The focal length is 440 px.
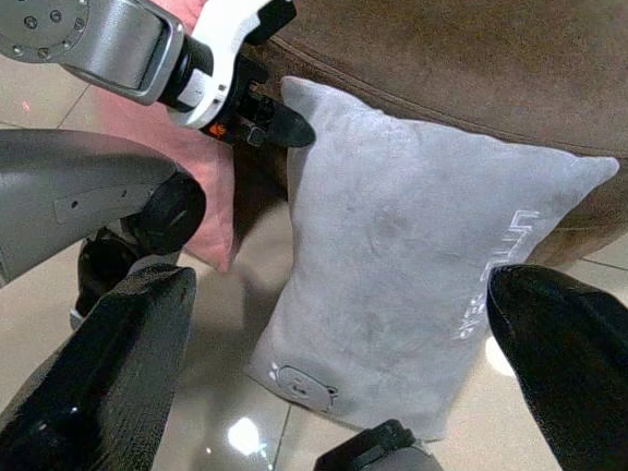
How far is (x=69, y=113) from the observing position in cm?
82.8

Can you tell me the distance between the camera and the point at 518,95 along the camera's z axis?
0.37 meters

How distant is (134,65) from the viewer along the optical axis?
0.25 meters

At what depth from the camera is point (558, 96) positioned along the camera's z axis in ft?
1.21

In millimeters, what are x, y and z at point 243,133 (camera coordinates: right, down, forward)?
(-53, -76, 331)

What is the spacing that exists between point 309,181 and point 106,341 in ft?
1.10

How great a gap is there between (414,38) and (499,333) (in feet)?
1.11

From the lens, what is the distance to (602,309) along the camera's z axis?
0.239 feet

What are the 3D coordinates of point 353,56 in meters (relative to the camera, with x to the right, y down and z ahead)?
(0.035, -0.157, 0.390)

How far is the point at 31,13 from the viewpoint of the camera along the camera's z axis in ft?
0.67

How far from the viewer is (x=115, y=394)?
64 millimetres

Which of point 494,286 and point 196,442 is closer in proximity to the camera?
point 494,286

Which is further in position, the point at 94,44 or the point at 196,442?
the point at 196,442

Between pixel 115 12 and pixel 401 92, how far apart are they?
23.8 centimetres

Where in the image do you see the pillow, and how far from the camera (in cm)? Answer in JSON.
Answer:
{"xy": [397, 267], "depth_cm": 38.4}

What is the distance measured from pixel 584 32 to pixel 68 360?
1.475 ft

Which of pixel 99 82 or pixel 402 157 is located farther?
pixel 402 157

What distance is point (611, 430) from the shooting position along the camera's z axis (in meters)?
0.07
